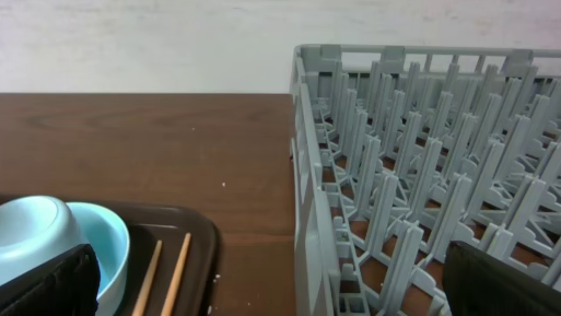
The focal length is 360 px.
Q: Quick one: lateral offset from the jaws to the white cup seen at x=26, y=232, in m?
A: 0.142 meters to the left
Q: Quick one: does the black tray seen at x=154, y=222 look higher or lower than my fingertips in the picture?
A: higher
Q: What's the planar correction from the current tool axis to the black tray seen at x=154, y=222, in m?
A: 0.105 meters to the left; 0.138 meters down
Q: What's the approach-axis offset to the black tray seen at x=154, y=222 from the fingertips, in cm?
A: 20.5 centimeters
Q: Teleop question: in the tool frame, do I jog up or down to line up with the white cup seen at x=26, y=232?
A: down
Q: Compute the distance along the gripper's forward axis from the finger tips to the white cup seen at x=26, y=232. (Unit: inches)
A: 3.8 inches
